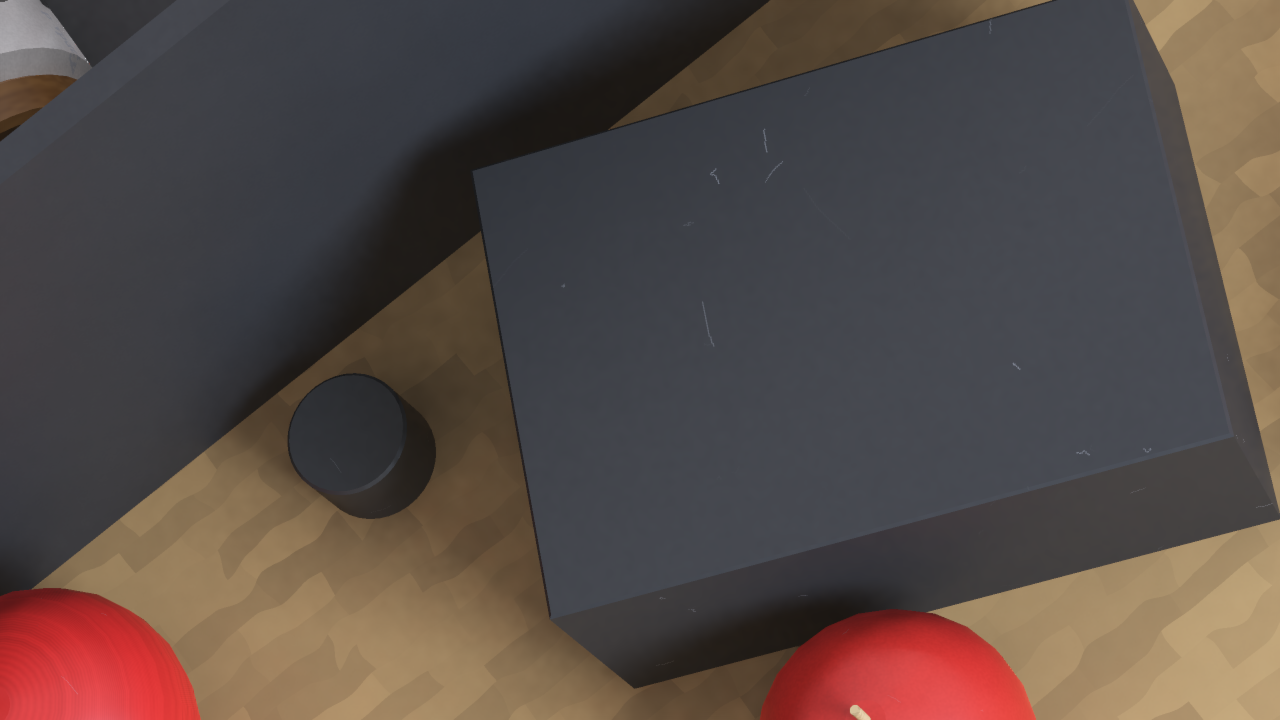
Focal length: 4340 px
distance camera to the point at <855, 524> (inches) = 40.6
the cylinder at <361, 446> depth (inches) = 44.4
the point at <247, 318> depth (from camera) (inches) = 44.4
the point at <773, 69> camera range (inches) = 45.5
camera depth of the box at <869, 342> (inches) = 41.1
